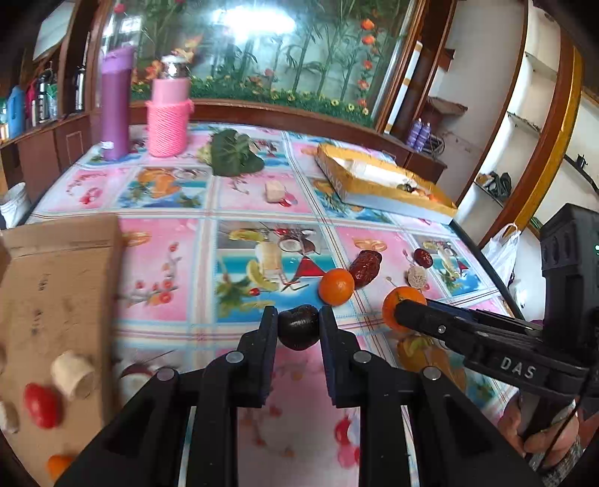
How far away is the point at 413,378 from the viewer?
0.067 meters

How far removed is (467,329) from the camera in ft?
0.312

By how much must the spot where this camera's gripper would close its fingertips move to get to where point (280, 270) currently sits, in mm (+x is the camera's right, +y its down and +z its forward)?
(-17, -17, 92)

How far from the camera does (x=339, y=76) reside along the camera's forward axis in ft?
3.556

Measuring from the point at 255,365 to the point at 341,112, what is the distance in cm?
147.8

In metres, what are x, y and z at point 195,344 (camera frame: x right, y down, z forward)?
(-0.075, 0.068, 0.146)

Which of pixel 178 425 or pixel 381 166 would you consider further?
pixel 381 166

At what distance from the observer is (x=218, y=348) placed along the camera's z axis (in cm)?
15.0

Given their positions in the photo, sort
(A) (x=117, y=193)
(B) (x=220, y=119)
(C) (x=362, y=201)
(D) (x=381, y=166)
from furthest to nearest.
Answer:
1. (B) (x=220, y=119)
2. (D) (x=381, y=166)
3. (C) (x=362, y=201)
4. (A) (x=117, y=193)

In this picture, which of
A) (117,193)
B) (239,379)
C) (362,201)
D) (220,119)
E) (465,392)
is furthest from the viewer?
(220,119)

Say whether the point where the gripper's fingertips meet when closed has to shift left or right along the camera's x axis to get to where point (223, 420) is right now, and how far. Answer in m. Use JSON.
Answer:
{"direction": "left", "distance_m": 0.020}

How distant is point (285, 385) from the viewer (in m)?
0.143

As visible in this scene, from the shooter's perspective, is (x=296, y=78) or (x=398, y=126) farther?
(x=398, y=126)

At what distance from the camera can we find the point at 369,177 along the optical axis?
483mm

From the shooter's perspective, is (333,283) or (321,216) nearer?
(333,283)

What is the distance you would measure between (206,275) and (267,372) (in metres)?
0.140

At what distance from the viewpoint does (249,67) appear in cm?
93.3

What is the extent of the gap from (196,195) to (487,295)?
479 mm

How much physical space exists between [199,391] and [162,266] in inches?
6.16

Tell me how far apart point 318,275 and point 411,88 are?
1716 millimetres

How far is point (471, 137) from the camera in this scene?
45.17 inches

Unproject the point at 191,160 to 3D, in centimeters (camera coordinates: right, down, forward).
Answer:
(-18.9, -16.2, 35.1)

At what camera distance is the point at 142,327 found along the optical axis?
0.140 metres

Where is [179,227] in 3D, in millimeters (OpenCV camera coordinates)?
(-130, -27, 226)

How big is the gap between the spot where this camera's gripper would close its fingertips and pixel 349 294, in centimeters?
7.6

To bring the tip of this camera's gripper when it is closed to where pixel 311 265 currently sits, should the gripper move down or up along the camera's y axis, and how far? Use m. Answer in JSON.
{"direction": "up", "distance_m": 0.021}

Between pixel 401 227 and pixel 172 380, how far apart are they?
0.374 m
